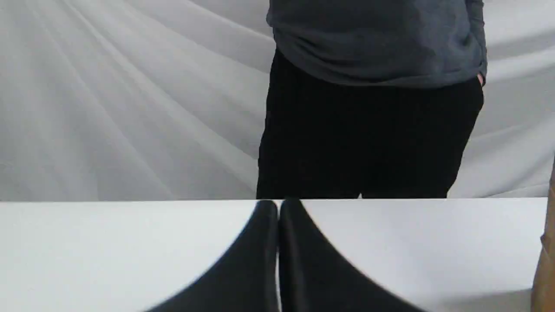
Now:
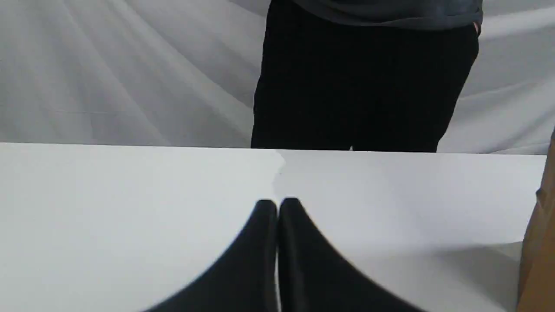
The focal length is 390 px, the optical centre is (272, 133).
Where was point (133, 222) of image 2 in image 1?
[139, 279]
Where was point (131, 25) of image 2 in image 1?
[138, 84]
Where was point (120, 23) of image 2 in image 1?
[128, 82]
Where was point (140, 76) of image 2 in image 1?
[146, 131]
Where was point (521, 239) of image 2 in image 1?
[530, 286]
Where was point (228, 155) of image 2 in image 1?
[233, 207]
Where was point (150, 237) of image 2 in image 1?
[156, 294]
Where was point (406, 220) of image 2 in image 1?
[413, 269]
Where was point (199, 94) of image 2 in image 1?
[204, 146]
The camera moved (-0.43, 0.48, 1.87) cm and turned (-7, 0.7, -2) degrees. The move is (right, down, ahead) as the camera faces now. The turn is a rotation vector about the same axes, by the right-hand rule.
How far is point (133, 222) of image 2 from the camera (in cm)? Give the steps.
In image 1: (139, 279)
Lens distortion: small
With the camera's turn undone = (139, 279) rotated by (7, -0.7, 2) degrees = (135, 223)
Parallax in x = 135 − 133 = 2 px, too small to triangulate
Depth by eye ≈ 49.9 cm
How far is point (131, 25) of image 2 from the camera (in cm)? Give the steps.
In image 1: (138, 84)
Lens distortion: small
With the camera's turn undone = (138, 84) rotated by (7, -0.7, 2) degrees = (132, 29)
Parallax in y = 29 − 25 = 4 px, too small to triangulate
Depth by eye ≈ 112.5 cm
